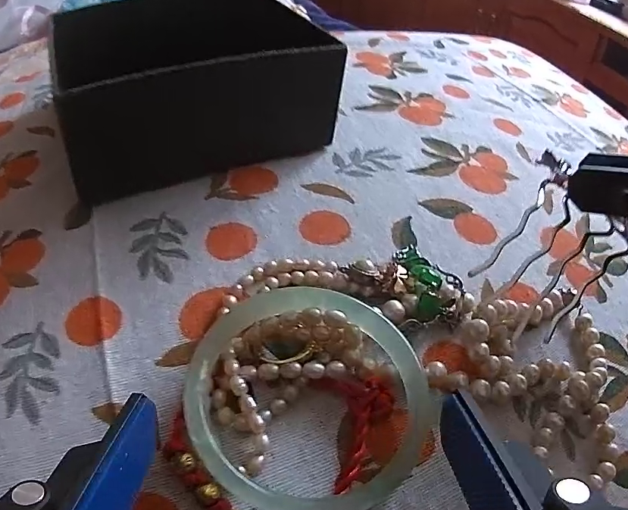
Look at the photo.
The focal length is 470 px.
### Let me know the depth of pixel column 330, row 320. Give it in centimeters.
14.2

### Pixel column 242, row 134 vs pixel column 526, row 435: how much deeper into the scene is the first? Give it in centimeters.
6.5

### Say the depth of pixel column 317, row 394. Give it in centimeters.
14.0

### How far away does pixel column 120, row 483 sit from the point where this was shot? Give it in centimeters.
8.4

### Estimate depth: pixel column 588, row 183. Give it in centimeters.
15.6

